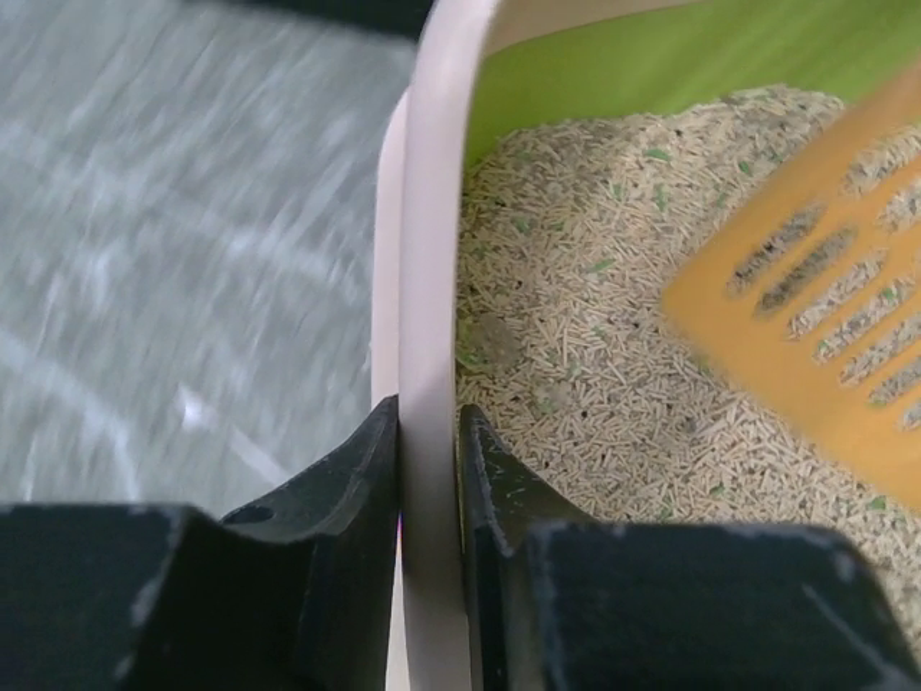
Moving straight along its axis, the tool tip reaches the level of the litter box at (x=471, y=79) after 5.0cm.
